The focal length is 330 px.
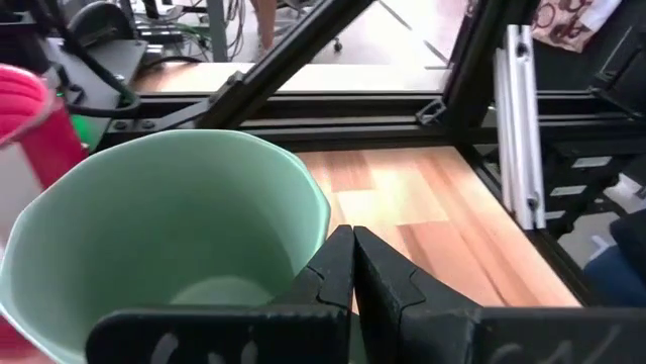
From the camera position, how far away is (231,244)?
0.527ft

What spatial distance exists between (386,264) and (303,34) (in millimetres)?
188

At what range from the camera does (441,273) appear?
205mm

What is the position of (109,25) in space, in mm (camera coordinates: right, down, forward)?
(-245, -181, 368)

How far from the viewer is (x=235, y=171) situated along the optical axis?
0.457 ft

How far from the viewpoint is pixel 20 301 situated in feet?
0.26

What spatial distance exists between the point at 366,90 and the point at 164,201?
9.65 inches

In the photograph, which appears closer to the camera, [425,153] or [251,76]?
[251,76]

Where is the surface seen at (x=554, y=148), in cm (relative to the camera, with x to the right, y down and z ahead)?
(23.2, -3.7, 32.7)

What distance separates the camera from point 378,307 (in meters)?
0.07

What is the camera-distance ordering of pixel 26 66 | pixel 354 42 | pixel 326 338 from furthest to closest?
1. pixel 354 42
2. pixel 26 66
3. pixel 326 338

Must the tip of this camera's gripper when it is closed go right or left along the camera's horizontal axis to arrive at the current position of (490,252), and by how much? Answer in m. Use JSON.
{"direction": "right", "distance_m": 0.102}

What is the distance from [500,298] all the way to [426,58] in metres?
2.80

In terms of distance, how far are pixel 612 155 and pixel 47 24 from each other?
1.697 feet

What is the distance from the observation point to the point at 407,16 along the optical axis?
3.21 metres

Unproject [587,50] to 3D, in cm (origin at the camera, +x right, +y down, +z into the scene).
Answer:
(142.1, -72.8, 175.0)

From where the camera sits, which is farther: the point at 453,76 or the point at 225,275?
the point at 453,76

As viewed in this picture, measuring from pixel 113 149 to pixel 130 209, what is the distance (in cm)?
2.5

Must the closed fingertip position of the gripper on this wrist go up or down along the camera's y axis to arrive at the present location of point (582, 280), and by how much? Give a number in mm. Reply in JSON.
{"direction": "down", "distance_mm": 43}

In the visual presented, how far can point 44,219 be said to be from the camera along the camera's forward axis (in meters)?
0.10

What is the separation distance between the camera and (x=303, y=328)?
0.04m

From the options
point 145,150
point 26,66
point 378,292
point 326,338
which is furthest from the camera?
point 26,66

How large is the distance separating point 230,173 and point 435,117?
21.5 centimetres

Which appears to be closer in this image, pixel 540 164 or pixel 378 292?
pixel 378 292

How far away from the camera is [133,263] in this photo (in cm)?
13.4

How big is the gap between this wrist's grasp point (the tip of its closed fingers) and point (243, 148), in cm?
5.9

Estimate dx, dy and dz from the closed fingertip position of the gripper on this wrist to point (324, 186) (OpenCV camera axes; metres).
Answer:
(-0.011, -0.018, 0.144)
